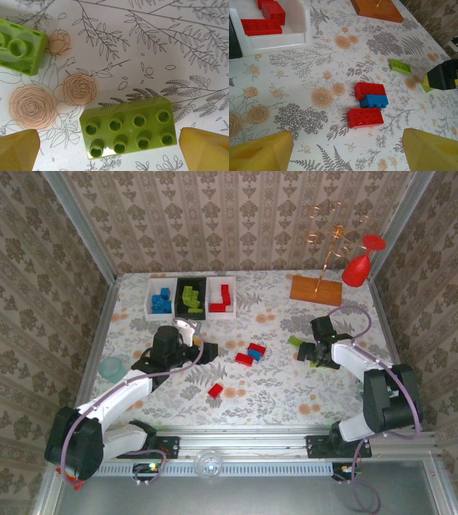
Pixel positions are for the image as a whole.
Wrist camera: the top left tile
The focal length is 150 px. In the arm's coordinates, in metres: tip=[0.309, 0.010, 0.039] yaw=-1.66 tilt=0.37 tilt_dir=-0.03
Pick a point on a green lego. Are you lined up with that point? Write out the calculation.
Green lego: at (127, 131)
Going straight down, the gripper lands at: (109, 131)
Offset right in the image ≈ 0.012 m
Offset up in the image ≈ 0.000 m
Image right, in the arm's axes = (cos(yaw), sin(yaw)) = (cos(-1.66), sin(-1.66)) = (-0.089, -0.996)
Image up, in the arm's axes = (-sin(yaw), cos(yaw)) = (0.996, -0.089)
Move = offset right × image right + offset up × image up = 0.012 × (-0.089, -0.996) + 0.000 × (0.996, -0.089) = (-0.001, -0.012) m
Goal = tip + move = (0.309, 0.010) + (-0.001, -0.012) = (0.308, -0.002) m
Length of the move = √((-0.001)² + (-0.012)²) = 0.012 m
Lined up (within 0.02 m)? 0.012 < 0.02, so yes
